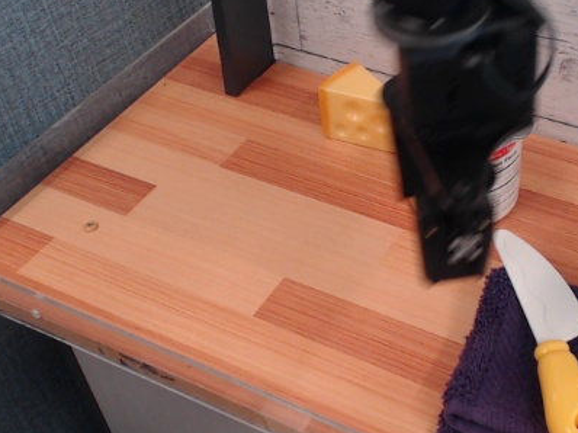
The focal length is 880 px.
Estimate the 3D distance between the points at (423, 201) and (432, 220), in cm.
0.8
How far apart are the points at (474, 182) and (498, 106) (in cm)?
3.4
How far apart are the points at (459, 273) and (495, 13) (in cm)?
10.7
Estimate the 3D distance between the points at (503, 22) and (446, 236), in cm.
7.9
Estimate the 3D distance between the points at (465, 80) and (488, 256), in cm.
7.1
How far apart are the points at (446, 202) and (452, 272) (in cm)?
4.8
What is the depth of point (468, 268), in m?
0.355
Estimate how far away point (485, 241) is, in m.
0.332
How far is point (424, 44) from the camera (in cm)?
28.9
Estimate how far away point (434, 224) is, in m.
0.320
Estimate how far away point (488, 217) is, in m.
0.323
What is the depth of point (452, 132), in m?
0.323
